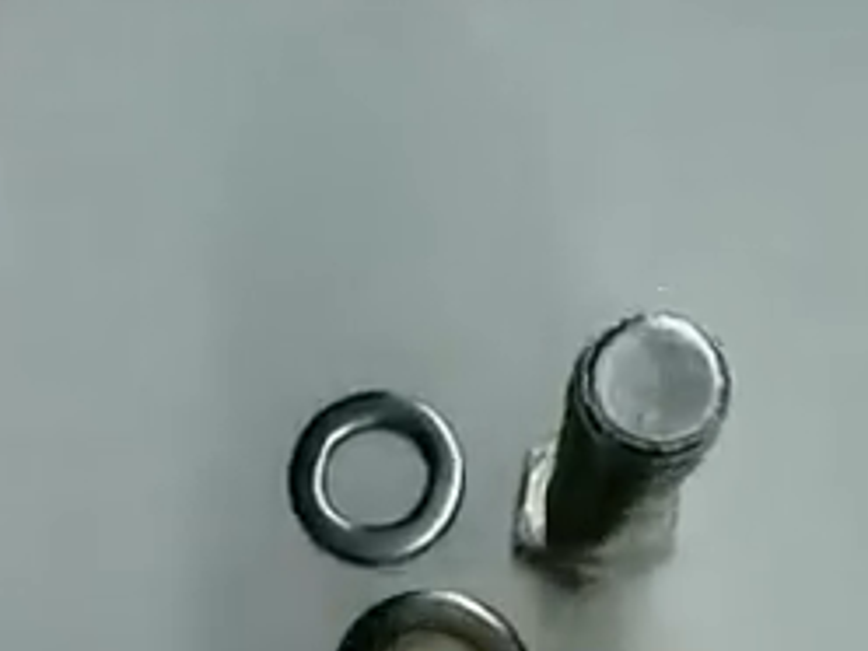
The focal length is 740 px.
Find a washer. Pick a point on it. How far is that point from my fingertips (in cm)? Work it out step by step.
Where the fingertips would meet: pixel (545, 643), depth ~ 12.8 cm
Washer: pixel (369, 414), depth ~ 15.6 cm
Forward = object depth - fingertip depth = 15.6 - 12.8 = 2.8 cm
Right of the fingertips ~ -3.6 cm
Down from the fingertips ~ -4.0 cm
Distance = sqrt(forward**2 + right**2 + down**2) = sqrt(2.8**2 + (-3.6)**2 + (-4.0)**2) = 6.1 cm
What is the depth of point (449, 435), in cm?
15.3
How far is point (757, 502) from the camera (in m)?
0.15
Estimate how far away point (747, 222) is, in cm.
17.9
